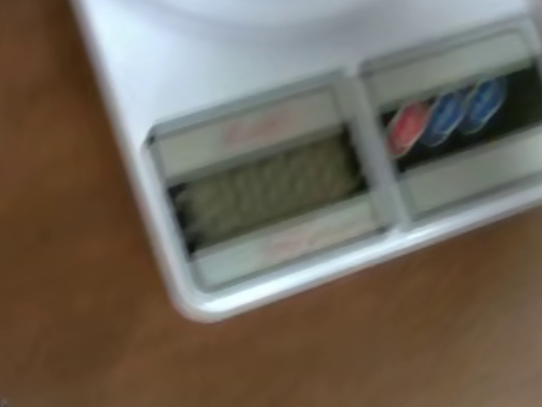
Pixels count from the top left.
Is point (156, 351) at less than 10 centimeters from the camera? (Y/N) N
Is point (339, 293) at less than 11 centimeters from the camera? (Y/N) N
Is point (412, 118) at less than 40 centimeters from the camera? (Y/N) Y
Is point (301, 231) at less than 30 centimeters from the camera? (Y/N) Y
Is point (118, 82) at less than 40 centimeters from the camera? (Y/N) Y
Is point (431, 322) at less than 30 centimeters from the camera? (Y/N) Y
